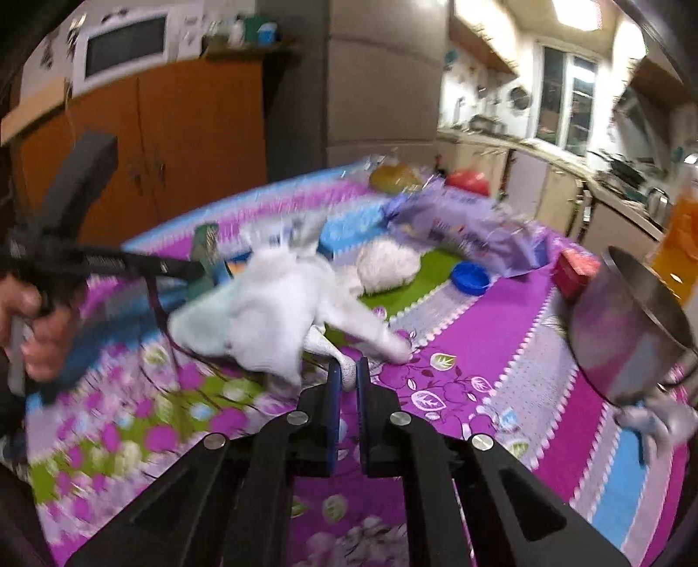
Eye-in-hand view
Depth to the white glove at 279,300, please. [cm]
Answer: Estimated at 13.3 cm.
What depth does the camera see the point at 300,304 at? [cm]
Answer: It's roughly 13.8 cm from the lens.
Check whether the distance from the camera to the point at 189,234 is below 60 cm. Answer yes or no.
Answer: Yes
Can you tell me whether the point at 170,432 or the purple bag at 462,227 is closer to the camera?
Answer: I'd say the point at 170,432.
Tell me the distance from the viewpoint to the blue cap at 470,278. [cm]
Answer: Maybe 24.9 cm.
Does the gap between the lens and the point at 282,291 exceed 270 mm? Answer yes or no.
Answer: No
